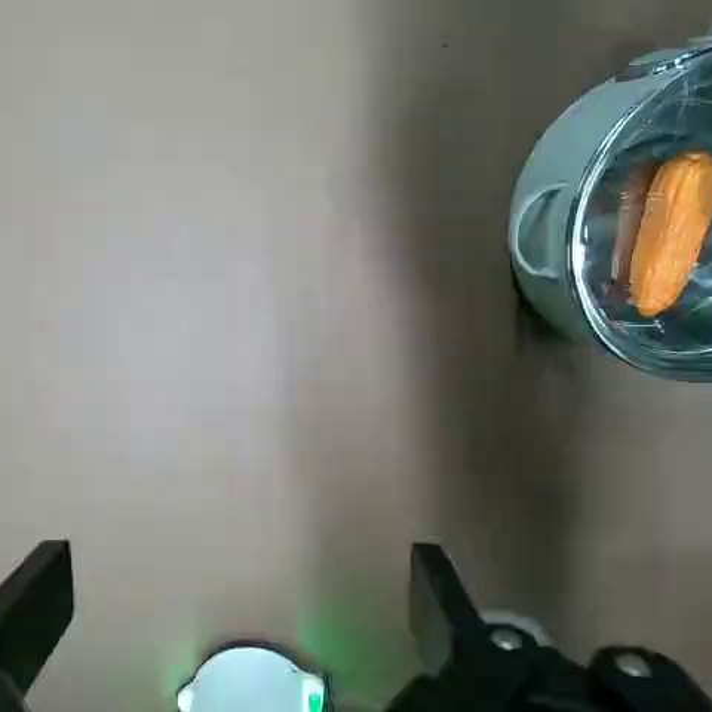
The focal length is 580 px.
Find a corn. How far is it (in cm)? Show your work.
Location: (671, 232)
Endpoints: (650, 315), (695, 153)
Apparent size = √((695 − 650)² + (315 − 153)²) = 168 px
Physical size ≈ 13.3 cm
Depth = focal length × physical size / apparent size = 580 × 13.3 / 168 = 45.9 cm
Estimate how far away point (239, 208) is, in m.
0.548
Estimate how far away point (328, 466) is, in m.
0.631
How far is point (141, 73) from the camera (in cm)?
51.4
